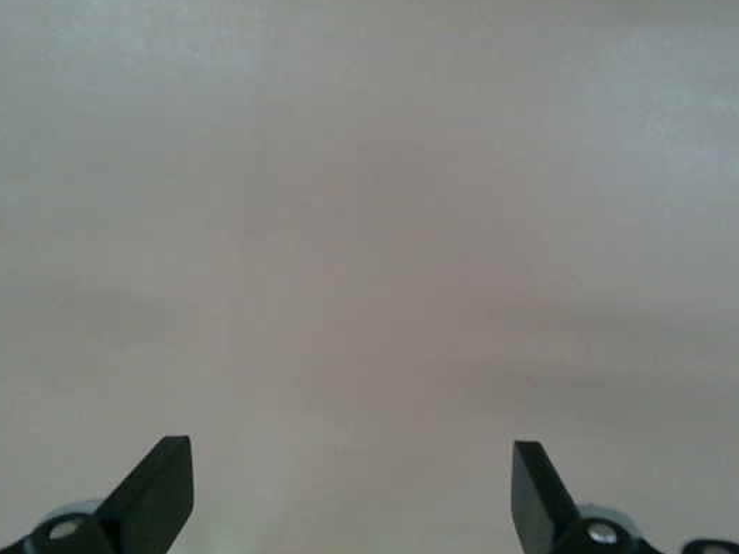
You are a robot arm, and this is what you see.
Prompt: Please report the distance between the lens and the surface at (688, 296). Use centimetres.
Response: Relative to the camera, the surface at (688, 296) sits at a depth of 57.8 centimetres.

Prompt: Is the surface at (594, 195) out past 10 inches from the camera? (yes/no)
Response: yes

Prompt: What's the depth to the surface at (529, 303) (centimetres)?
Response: The distance between the lens and the surface at (529, 303) is 58.6 centimetres.

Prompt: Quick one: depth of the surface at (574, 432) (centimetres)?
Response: The camera is separated from the surface at (574, 432) by 62.1 centimetres.

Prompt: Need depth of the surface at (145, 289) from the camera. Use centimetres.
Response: In camera coordinates, the surface at (145, 289) has a depth of 59.8 centimetres.

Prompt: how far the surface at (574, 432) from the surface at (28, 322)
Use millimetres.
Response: The surface at (574, 432) and the surface at (28, 322) are 621 millimetres apart.

